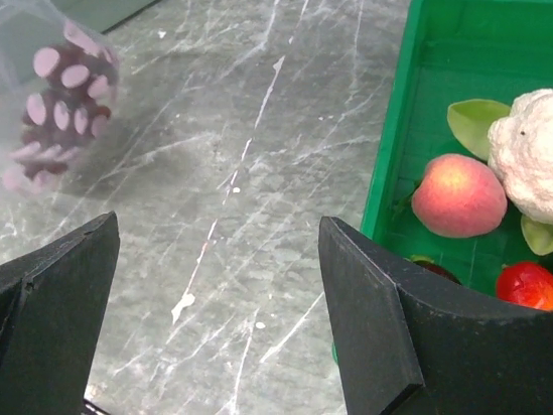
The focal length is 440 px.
Is the peach more than 6.2 inches in width?
Options: No | Yes
No
distance from camera to the green leaf at pixel (471, 115)?
Options: 8 inches | 16 inches | 34 inches
16 inches
Tell me how far it is between the green tray at pixel (496, 46) and the peach at pixel (460, 197).
Options: 3 inches | 8 inches | 5 inches
8 inches
